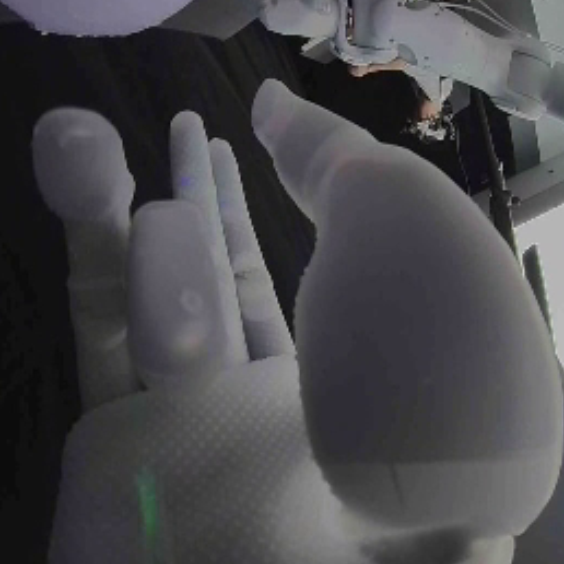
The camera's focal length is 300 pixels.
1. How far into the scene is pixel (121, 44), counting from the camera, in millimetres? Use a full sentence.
Measured from the camera, pixel (121, 44) is 724 millimetres away.
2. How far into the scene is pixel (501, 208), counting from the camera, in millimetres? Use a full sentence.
Measured from the camera, pixel (501, 208) is 567 millimetres away.
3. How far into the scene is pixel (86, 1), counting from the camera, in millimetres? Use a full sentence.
Measured from the camera, pixel (86, 1) is 92 millimetres away.
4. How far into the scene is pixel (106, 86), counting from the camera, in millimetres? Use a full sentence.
Measured from the camera, pixel (106, 86) is 666 millimetres away.
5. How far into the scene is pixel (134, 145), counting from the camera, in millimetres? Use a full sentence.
Measured from the camera, pixel (134, 145) is 746 millimetres away.
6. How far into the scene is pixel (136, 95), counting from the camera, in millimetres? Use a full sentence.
Measured from the camera, pixel (136, 95) is 772 millimetres away.
